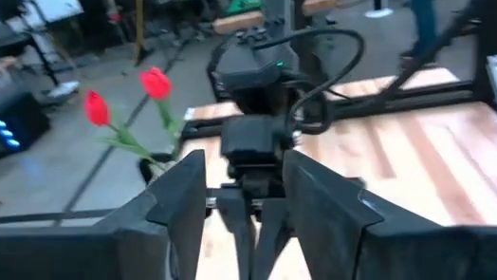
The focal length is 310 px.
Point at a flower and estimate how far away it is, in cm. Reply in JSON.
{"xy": [155, 81], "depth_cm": 42.9}
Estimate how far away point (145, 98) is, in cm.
356.2
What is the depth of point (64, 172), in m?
2.639
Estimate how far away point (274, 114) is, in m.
0.280
